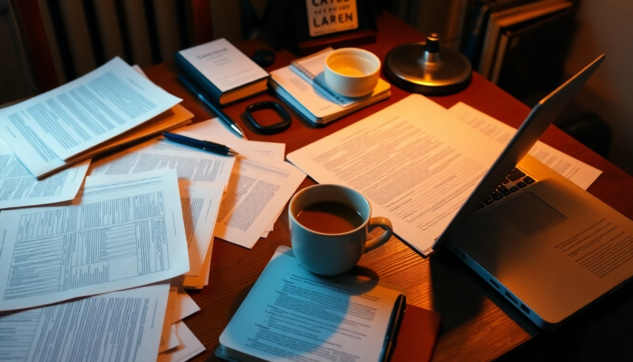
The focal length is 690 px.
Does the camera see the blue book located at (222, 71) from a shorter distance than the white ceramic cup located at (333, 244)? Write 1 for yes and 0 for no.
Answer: 0
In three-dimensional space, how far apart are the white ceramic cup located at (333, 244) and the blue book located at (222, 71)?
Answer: 42.4 cm or so.
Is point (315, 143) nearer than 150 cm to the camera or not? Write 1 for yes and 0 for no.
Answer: 1
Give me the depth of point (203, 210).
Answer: 85.1 cm.
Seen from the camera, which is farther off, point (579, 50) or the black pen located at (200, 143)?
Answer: point (579, 50)
